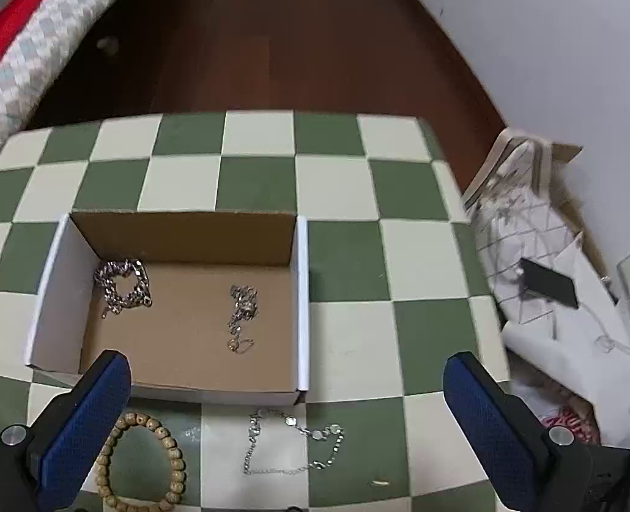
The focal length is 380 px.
far object point <43, 39> vs point <354, 434>: point <43, 39>
distance from camera to point <213, 510> (inches): 8.4
point <88, 177> depth value (inches): 13.2
depth to point <21, 7> (inches): 18.7
